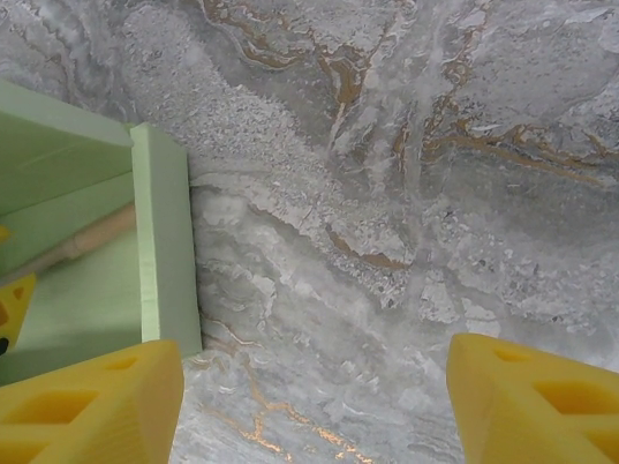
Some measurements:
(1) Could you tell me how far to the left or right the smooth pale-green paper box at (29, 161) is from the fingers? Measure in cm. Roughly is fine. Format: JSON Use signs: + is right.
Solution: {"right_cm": -13}
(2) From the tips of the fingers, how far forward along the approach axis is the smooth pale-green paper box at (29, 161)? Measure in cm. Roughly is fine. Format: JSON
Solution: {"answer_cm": 12}
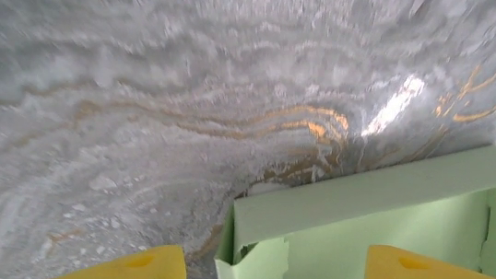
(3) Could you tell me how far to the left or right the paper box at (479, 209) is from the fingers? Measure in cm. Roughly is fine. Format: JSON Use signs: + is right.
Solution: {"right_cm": 12}
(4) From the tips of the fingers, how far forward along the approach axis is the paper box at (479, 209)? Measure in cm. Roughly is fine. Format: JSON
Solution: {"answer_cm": 10}
